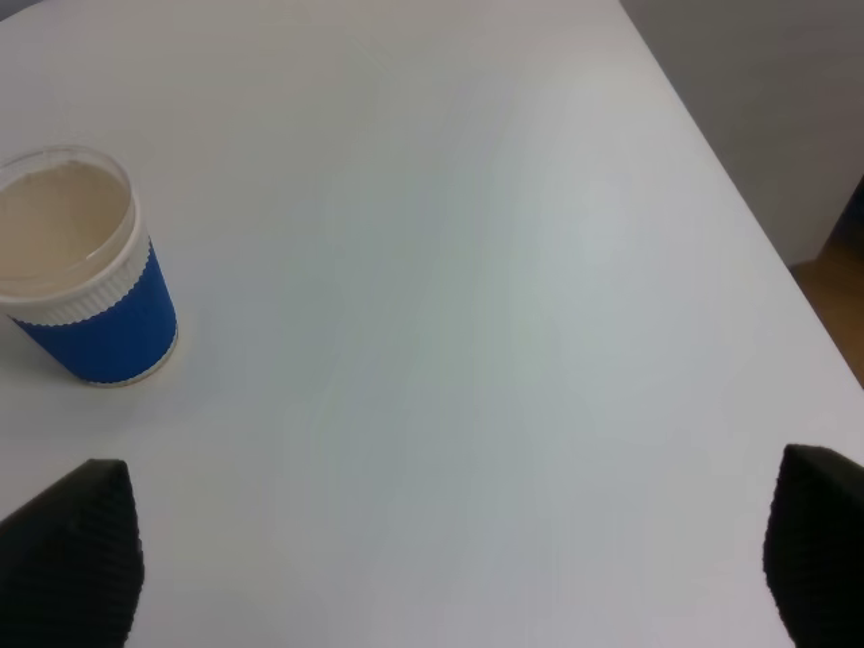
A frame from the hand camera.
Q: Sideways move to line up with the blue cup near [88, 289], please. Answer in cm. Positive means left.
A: 14.4
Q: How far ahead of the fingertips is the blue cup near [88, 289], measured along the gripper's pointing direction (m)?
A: 0.219
